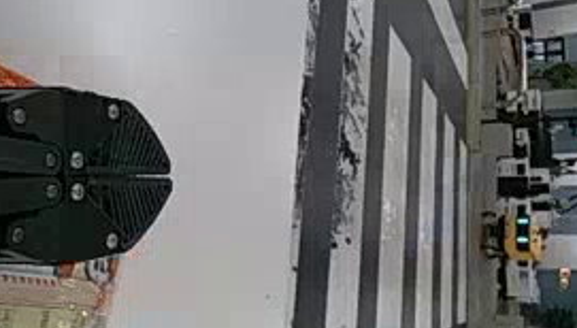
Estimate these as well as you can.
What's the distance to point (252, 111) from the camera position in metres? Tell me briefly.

Point (252, 111) lies at roughly 0.43 m from the camera.

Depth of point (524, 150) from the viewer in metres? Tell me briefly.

Along the camera's viewing axis, point (524, 150) is 8.17 m out.

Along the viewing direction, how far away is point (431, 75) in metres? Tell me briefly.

Looking through the camera, point (431, 75) is about 4.34 m away.

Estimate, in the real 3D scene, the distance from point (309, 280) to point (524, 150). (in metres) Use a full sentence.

A string stretched from point (309, 280) to point (524, 150) would measure 7.43 m.

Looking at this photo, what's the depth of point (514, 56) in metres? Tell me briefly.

The image puts point (514, 56) at a depth of 9.48 m.

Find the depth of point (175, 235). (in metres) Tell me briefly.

Point (175, 235) has a depth from the camera of 0.34 m.

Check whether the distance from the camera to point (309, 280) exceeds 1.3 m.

yes

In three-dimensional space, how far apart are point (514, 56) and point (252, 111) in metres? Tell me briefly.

Between point (514, 56) and point (252, 111), the distance is 10.47 m.

